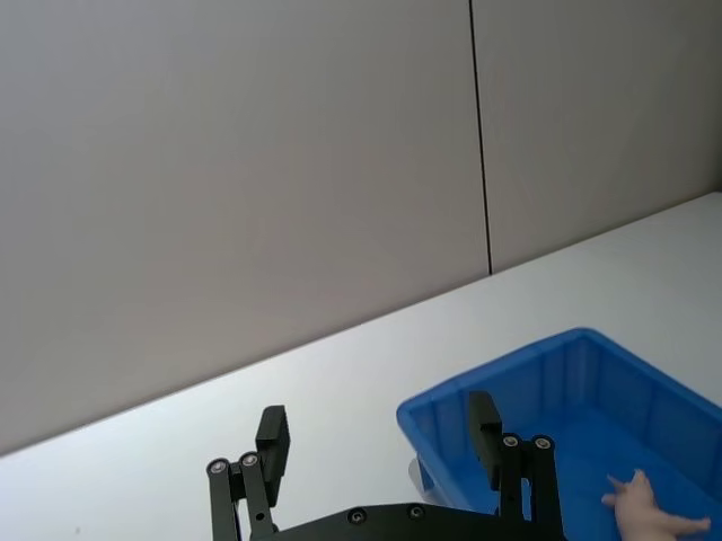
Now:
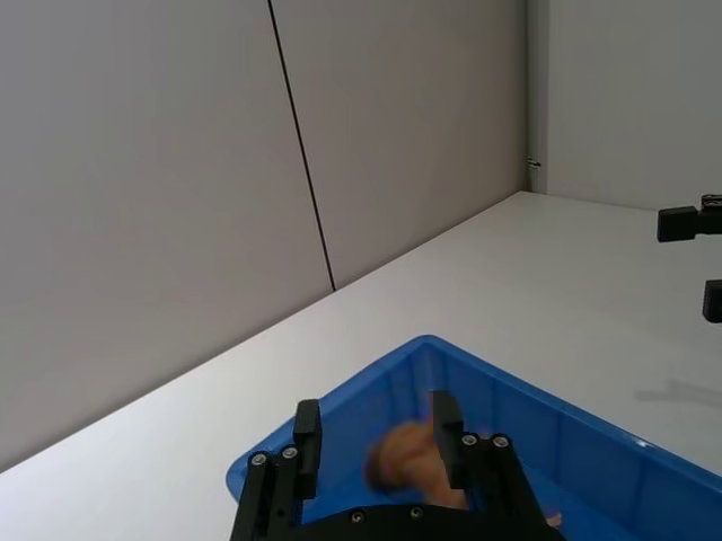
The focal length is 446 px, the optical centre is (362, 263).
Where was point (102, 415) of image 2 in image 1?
[289, 347]
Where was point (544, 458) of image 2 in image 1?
[701, 470]
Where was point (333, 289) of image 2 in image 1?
[489, 272]
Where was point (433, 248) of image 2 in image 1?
[601, 244]
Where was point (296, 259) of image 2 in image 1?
[460, 240]
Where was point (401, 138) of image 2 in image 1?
[582, 128]
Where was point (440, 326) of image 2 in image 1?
[604, 322]
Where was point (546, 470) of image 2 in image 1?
[701, 483]
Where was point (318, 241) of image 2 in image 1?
[483, 225]
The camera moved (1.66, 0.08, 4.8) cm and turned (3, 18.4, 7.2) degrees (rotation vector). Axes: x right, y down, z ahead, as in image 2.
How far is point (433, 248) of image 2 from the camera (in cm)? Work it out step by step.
Match in image 1: (601, 244)
Lens distortion: small
Corrected for the turn = (601, 244) rotated by (-3, -18.4, -7.2) degrees = (437, 250)
Disparity in x = 437 - 433 = 4 px, too small to triangulate
Depth ~ 64.6 cm
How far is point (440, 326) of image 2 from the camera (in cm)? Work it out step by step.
Match in image 1: (604, 322)
Lens distortion: small
Corrected for the turn = (604, 322) rotated by (-3, -18.4, -7.2) degrees = (449, 319)
Disparity in x = 449 - 440 = 9 px, too small to triangulate
Depth ~ 47.7 cm
